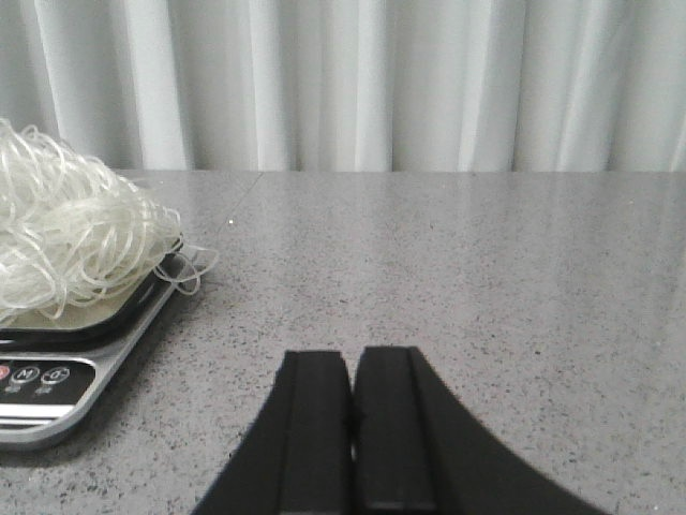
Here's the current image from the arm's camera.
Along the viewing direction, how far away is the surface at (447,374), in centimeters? 29.3 centimeters.
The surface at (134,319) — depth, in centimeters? 30.1 centimeters.
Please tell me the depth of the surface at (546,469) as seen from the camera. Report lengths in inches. 9.1 inches.
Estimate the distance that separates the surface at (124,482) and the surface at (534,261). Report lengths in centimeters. 33.9 centimeters.
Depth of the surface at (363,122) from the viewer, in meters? 0.699 meters.
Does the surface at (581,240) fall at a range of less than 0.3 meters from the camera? No.
